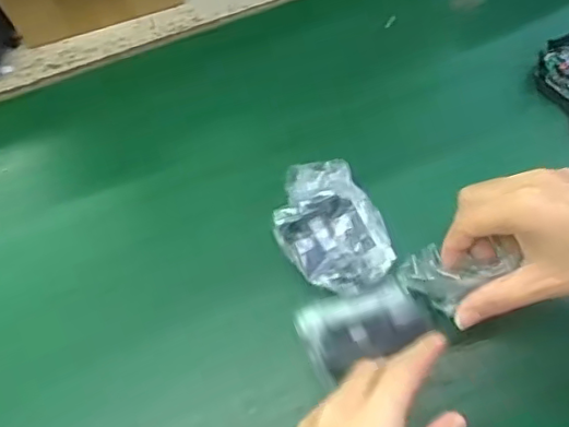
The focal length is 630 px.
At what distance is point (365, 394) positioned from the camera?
1.075 ft

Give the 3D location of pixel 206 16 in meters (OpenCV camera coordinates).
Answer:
(-0.064, -0.163, 0.515)

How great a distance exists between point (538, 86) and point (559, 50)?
0.103 ft

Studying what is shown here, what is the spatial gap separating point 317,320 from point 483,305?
3.83 inches

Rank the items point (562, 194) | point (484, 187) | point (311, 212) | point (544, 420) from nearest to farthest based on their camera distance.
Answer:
point (562, 194) < point (484, 187) < point (311, 212) < point (544, 420)

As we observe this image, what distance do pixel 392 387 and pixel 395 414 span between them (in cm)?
1.6

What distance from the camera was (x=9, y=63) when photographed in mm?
503

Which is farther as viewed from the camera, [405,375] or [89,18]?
[89,18]

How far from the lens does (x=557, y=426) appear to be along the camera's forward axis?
45.5 cm

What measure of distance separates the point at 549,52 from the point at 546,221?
202 mm

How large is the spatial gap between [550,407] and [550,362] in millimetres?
34

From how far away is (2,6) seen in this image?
0.457 m

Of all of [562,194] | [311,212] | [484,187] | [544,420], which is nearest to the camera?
[562,194]

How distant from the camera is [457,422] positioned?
0.342m

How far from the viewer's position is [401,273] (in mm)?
387

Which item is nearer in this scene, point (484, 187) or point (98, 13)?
point (484, 187)

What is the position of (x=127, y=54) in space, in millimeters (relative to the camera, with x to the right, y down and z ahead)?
(-125, -128, 504)

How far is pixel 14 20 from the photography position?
18.48 inches

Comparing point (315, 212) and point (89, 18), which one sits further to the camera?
point (89, 18)

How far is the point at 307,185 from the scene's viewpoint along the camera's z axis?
441 millimetres

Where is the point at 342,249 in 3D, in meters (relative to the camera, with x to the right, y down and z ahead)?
(0.038, 0.023, 0.411)

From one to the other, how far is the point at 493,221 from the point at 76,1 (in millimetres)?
343

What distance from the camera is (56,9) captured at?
47.5 centimetres
